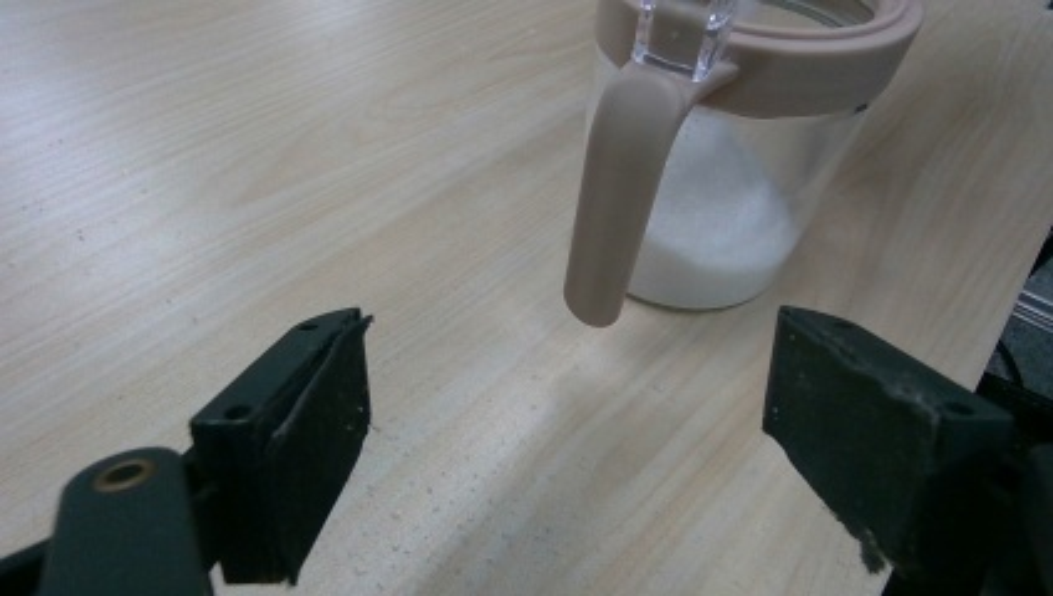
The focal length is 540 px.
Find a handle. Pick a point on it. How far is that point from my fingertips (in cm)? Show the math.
Where the fingertips would meet: at (572, 334), depth: about 11.4 cm
Handle: at (649, 98), depth: about 10.9 cm
Ahead = object depth - fingertip depth = 10.9 - 11.4 = -0.5 cm
Right of the fingertips: about 1.5 cm
Down from the fingertips: about -4.8 cm
Total distance = sqrt(ahead^2 + right^2 + down^2) = sqrt((-0.5)^2 + 1.5^2 + (-4.8)^2) = 5.1 cm
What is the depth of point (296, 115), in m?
0.26
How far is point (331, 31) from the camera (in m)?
0.31
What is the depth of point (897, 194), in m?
0.23
